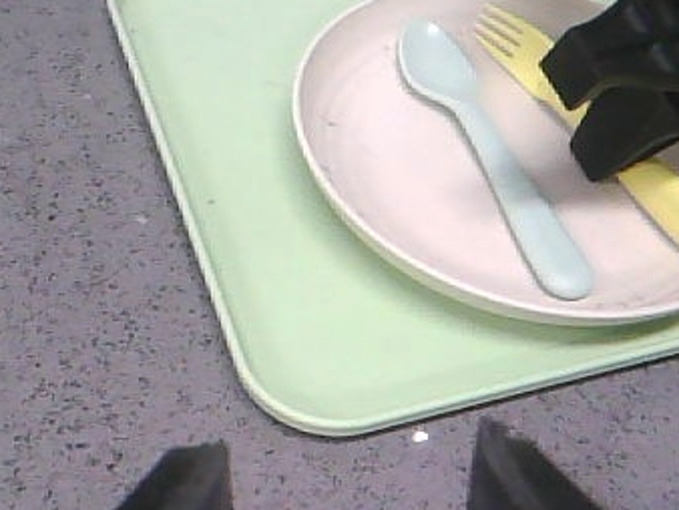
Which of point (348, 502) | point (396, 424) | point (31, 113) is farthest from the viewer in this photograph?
point (31, 113)

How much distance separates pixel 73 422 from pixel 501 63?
0.26 m

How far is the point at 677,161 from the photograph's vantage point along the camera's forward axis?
1.380 feet

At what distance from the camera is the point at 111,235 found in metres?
0.37

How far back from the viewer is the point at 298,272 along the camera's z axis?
364mm

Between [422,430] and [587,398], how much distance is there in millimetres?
63

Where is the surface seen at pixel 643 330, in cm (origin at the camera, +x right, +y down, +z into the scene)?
(11.3, 2.8, 36.4)

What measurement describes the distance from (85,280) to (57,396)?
0.05 m

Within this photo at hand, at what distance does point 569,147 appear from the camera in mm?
425

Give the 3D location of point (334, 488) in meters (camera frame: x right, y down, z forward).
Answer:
(-0.002, 0.074, 0.310)

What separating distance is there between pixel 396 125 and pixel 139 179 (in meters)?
0.11

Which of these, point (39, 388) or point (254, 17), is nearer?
point (39, 388)

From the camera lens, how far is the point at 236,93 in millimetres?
427

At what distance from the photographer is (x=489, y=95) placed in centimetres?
44.2

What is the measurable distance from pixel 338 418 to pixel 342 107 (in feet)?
0.50

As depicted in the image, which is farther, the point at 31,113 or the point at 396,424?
the point at 31,113

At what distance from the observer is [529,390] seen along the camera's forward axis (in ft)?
1.13

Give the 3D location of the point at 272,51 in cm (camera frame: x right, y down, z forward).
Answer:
(-3.0, -9.2, 44.9)

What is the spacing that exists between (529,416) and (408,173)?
11.7 centimetres

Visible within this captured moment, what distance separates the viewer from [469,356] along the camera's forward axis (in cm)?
34.8

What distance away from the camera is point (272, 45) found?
45.2cm

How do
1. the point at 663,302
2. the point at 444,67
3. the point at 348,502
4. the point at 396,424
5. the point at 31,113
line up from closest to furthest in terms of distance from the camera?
the point at 348,502, the point at 396,424, the point at 663,302, the point at 31,113, the point at 444,67

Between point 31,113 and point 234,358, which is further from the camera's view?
point 31,113
